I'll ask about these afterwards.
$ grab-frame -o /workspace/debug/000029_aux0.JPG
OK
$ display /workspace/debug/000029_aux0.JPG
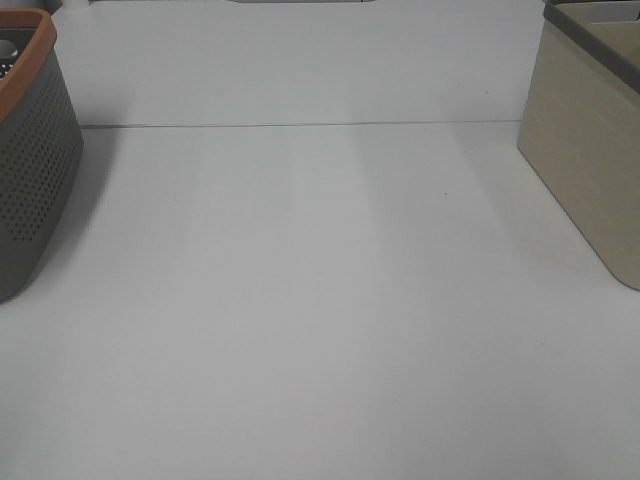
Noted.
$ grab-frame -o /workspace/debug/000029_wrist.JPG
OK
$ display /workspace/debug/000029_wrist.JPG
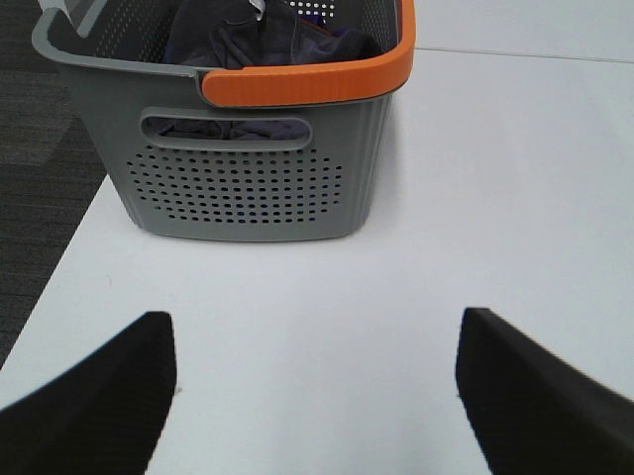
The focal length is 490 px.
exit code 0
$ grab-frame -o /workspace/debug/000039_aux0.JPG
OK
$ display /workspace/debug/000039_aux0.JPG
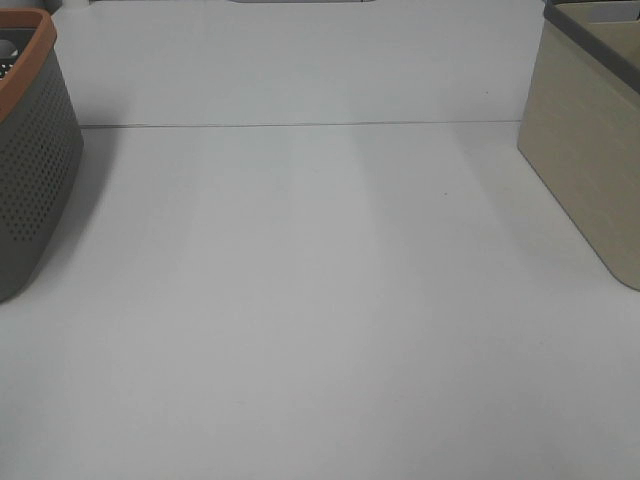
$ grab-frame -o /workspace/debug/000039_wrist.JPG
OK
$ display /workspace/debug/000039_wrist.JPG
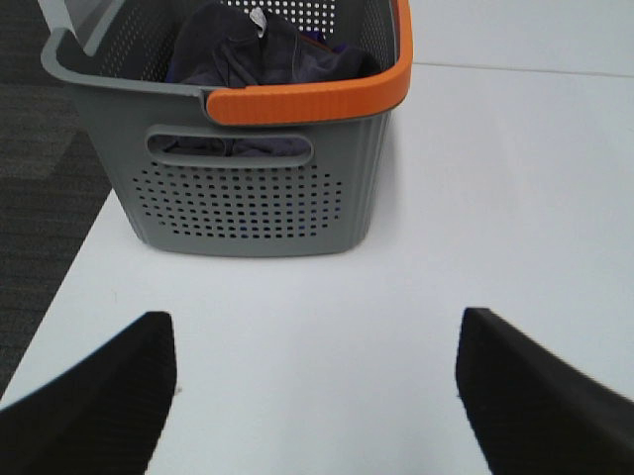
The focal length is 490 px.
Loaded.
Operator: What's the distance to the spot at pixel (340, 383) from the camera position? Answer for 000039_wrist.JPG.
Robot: From where the picture was taken, the spot at pixel (340, 383) is about 38.8cm away.
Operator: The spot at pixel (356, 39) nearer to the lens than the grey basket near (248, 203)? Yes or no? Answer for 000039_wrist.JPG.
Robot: no
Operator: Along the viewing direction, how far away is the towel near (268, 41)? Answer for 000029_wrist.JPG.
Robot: The camera is separated from the towel near (268, 41) by 54.2cm.
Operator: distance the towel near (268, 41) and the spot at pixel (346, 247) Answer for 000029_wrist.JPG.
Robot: The distance of the towel near (268, 41) from the spot at pixel (346, 247) is about 25.1cm.
